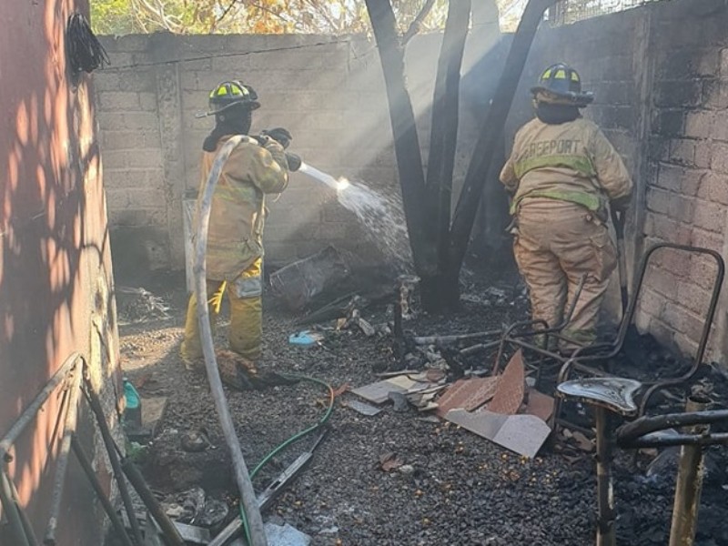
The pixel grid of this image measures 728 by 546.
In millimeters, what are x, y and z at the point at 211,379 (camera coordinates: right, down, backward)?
(-744, 517, -3564)

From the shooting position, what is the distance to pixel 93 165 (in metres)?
4.06

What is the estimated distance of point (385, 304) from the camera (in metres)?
7.23

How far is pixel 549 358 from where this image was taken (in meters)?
5.14

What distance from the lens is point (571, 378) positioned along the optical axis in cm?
462

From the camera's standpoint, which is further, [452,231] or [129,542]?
[452,231]

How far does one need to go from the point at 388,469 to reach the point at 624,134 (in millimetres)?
3543

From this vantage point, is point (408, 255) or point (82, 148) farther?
point (408, 255)

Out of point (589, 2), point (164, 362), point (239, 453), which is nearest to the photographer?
point (239, 453)

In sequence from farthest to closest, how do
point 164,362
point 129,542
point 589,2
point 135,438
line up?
point 589,2 > point 164,362 > point 135,438 > point 129,542

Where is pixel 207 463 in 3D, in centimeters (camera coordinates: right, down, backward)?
(-86, 105, -402)

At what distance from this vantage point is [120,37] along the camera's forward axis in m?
7.63

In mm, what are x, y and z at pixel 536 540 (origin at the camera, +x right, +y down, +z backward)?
(810, 1255, -3432)

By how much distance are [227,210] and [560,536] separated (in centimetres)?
322

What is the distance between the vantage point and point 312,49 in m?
7.79

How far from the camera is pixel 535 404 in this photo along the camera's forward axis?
4574 millimetres

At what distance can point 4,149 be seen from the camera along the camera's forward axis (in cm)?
227

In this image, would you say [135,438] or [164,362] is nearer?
[135,438]

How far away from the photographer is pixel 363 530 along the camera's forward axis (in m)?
3.62

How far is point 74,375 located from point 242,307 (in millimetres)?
2700

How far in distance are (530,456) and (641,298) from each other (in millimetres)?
2233

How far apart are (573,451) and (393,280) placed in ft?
12.2

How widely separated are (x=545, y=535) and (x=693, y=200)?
267cm
